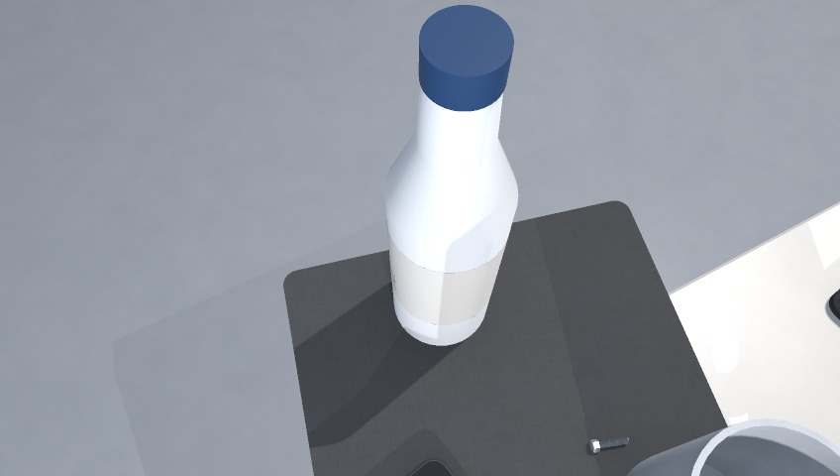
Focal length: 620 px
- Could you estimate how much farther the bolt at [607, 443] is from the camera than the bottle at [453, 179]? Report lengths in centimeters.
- 12.1 centimetres.
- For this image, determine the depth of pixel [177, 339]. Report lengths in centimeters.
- 101.4 centimetres.
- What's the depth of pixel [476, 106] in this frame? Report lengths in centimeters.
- 20.4 centimetres.
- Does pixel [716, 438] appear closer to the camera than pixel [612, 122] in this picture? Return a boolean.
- True
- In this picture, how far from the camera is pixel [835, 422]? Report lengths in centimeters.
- 37.1 centimetres.
